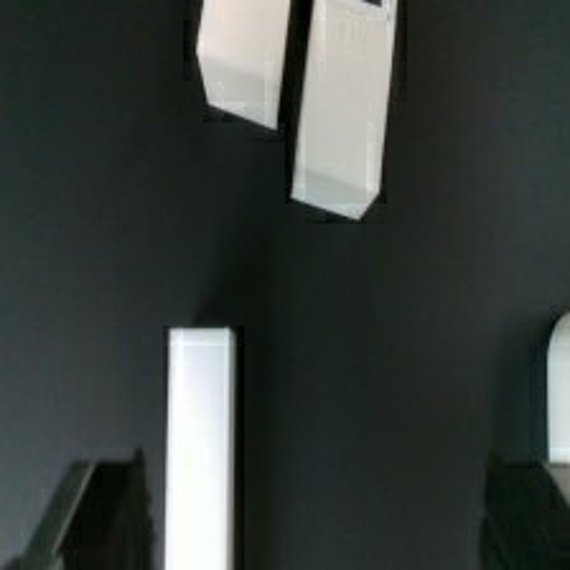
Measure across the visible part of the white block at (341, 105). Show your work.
True span ≈ 3.0 cm
Edge pixels: (304, 101), (385, 110)
Apparent span = √((385 − 304)² + (110 − 101)²) = 81 px
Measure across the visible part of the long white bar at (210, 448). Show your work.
True span ≈ 2.1 cm
Edge pixels: (169, 448), (233, 449)
Apparent span = √((233 − 169)² + (449 − 448)²) = 64 px
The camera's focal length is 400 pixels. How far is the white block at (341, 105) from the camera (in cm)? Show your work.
Depth = focal length × true span / apparent span = 400 × 3.0 / 81 = 14.8 cm
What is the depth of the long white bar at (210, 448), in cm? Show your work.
Depth = focal length × true span / apparent span = 400 × 2.1 / 64 = 13.1 cm
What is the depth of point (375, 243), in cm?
17.7
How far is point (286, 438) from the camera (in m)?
0.17
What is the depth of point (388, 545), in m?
0.17
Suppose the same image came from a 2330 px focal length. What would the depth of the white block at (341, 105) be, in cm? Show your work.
Depth = focal length × true span / apparent span = 2330 × 3.0 / 81 = 86.3 cm
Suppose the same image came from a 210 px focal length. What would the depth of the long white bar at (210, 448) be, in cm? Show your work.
Depth = focal length × true span / apparent span = 210 × 2.1 / 64 = 6.9 cm
